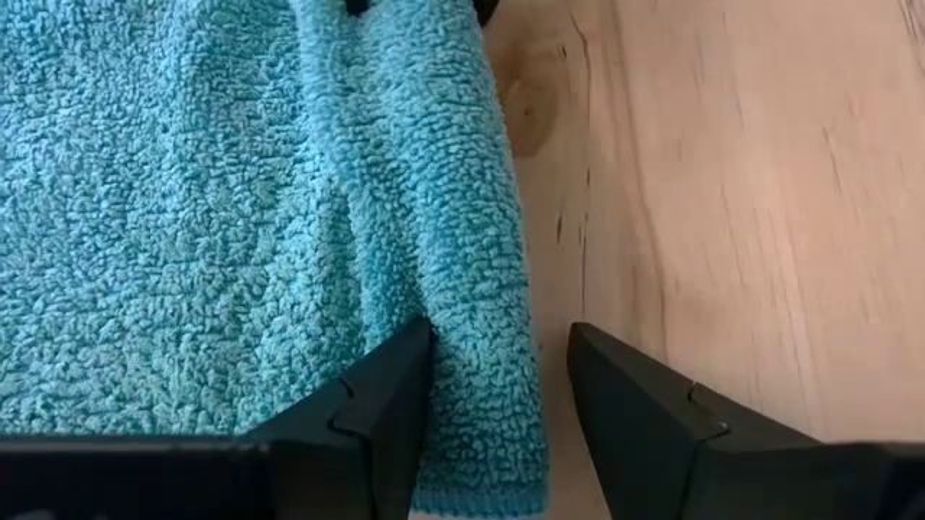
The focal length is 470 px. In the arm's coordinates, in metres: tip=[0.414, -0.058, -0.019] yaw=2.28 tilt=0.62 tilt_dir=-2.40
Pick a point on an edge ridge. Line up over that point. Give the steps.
Edge ridge: at (477, 363)
Spot straight below the gripper: (509, 345)
Offset right in the image ≈ -0.007 m
Offset up in the image ≈ -0.006 m
Image right, in the arm's axes = (cos(yaw), sin(yaw)) = (cos(2.28), sin(2.28)) = (-0.651, 0.759)
Image up, in the arm's axes = (-sin(yaw), cos(yaw)) = (-0.759, -0.651)
Move = offset right × image right + offset up × image up = -0.007 × (-0.651, 0.759) + (-0.006) × (-0.759, -0.651) = (0.009, -0.001) m
Goal = tip + move = (0.414, -0.058) + (0.009, -0.001) = (0.423, -0.059) m
Distance to move = √(0.009² + (-0.001)²) = 0.009 m
Lined up to begin with (within 0.02 m)? 0.009 < 0.02, so yes
